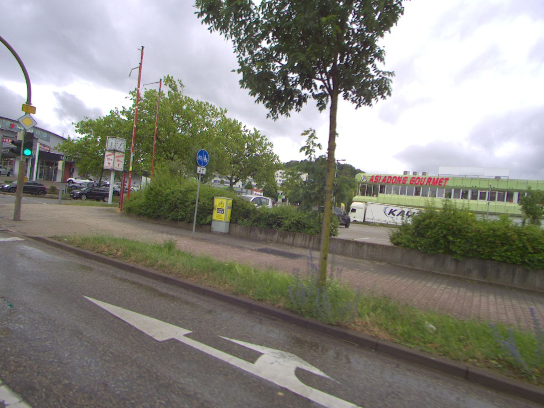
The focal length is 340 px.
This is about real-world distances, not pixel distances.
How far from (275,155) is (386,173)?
21913mm

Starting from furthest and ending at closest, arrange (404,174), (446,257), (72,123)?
(404,174), (72,123), (446,257)

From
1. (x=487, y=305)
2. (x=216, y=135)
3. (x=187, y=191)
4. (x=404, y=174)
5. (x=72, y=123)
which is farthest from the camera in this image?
(x=404, y=174)

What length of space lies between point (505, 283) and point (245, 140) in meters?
34.0

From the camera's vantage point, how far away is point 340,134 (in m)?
5.42

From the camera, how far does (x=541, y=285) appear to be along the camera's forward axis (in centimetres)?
859

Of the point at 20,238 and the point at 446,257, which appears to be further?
the point at 446,257

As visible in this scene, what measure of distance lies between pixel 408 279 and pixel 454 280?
60.1 inches

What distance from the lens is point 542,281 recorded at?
28.2ft

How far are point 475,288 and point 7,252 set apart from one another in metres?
10.7

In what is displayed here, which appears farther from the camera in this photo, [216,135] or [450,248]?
[216,135]

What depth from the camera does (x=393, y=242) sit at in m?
10.9

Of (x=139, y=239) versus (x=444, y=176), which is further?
(x=444, y=176)

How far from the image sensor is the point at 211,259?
7663mm

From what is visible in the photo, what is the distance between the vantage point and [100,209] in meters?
19.9

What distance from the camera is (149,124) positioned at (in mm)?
27496

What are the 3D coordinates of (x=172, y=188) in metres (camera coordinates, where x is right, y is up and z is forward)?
(-4.63, 0.71, 15.66)

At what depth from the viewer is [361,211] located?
52390 mm

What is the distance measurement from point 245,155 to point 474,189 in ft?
110

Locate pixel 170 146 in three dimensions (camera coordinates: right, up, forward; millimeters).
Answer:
(-9034, 4952, 30100)

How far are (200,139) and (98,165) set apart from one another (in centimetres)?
2215

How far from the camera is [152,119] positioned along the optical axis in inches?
1119

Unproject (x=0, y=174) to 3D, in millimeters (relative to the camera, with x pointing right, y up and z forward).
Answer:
(-40230, 4151, 50218)
